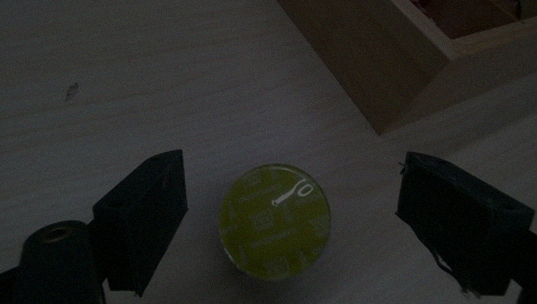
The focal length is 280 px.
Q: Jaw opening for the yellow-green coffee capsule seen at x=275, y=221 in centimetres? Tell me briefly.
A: Roughly 5.0 cm.
